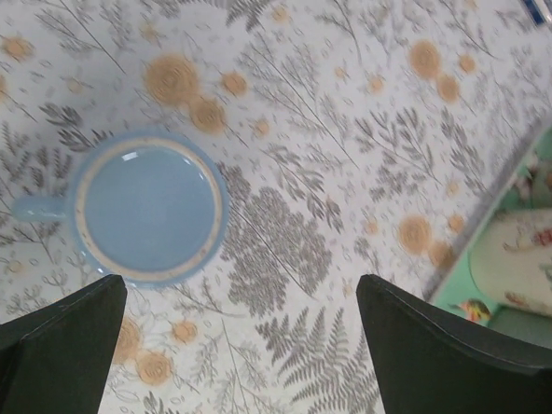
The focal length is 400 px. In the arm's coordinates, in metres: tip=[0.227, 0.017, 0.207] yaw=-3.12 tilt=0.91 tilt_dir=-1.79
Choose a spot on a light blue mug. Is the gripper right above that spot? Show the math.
Light blue mug: at (142, 207)
Where the gripper would land: (193, 256)
Error right in the image ≈ -0.032 m
Error up in the image ≈ 0.031 m
Image right, in the arm's axes = (cos(yaw), sin(yaw)) = (cos(-3.12), sin(-3.12)) = (-1.000, -0.022)
Image up, in the arm's axes = (-sin(yaw), cos(yaw)) = (0.022, -1.000)
Move = error right · image right + error up · image up = -0.032 · (-1.000, -0.022) + 0.031 · (0.022, -1.000) = (0.033, -0.030) m
Goal = tip + move = (0.227, 0.017) + (0.033, -0.030) = (0.260, -0.013) m
Distance to move = √(0.033² + (-0.030)²) = 0.045 m
Lined up (within 0.02 m)? 0.045 ≥ 0.02, so no
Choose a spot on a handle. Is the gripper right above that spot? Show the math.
Handle: at (34, 209)
Where the gripper would land: (193, 256)
Error right in the image ≈ -0.096 m
Error up in the image ≈ 0.029 m
Image right, in the arm's axes = (cos(yaw), sin(yaw)) = (cos(-3.12), sin(-3.12)) = (-1.000, -0.022)
Image up, in the arm's axes = (-sin(yaw), cos(yaw)) = (0.022, -1.000)
Move = error right · image right + error up · image up = -0.096 · (-1.000, -0.022) + 0.029 · (0.022, -1.000) = (0.097, -0.027) m
Goal = tip + move = (0.227, 0.017) + (0.097, -0.027) = (0.324, -0.010) m
Distance to move = √(0.097² + (-0.027)²) = 0.101 m
Lined up (within 0.02 m)? 0.101 ≥ 0.02, so no
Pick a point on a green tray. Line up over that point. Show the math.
Green tray: at (458, 297)
Where the gripper would land: (193, 256)
Error right in the image ≈ 0.295 m
Error up in the image ≈ -0.055 m
Image right, in the arm's axes = (cos(yaw), sin(yaw)) = (cos(-3.12), sin(-3.12)) = (-1.000, -0.022)
Image up, in the arm's axes = (-sin(yaw), cos(yaw)) = (0.022, -1.000)
Move = error right · image right + error up · image up = 0.295 · (-1.000, -0.022) + (-0.055) · (0.022, -1.000) = (-0.296, 0.049) m
Goal = tip + move = (0.227, 0.017) + (-0.296, 0.049) = (-0.069, 0.066) m
Distance to move = √((-0.296)² + 0.049²) = 0.300 m
Lined up to begin with (within 0.02 m)? 0.300 ≥ 0.02, so no
